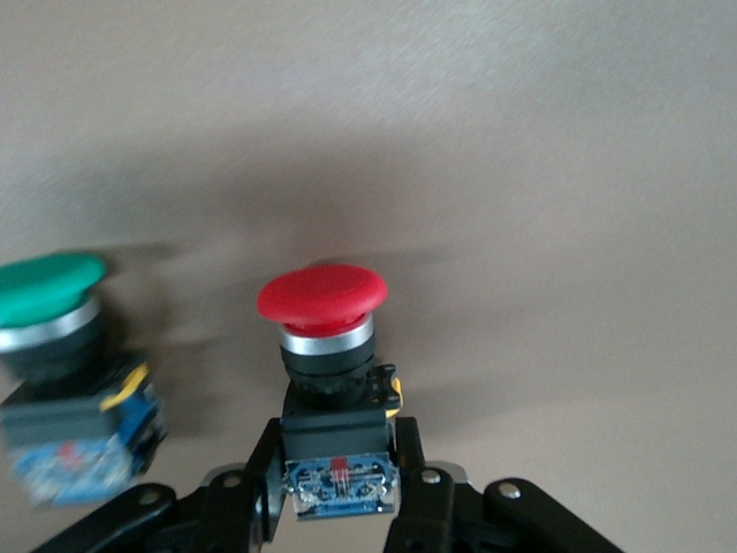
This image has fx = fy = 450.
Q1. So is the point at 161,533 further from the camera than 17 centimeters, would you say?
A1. No

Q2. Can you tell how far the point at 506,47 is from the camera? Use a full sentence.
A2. The point at 506,47 lies at roughly 13.5 centimeters from the camera.

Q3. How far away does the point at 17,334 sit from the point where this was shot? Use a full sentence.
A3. In this image, the depth of the point at 17,334 is roughly 12.8 centimeters.

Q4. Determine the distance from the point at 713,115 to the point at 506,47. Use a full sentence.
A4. The point at 713,115 and the point at 506,47 are 7.3 centimeters apart.

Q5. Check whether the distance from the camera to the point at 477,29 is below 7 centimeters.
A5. No

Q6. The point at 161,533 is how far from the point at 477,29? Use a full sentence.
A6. In the real scene, the point at 477,29 and the point at 161,533 are separated by 16.0 centimeters, point to point.

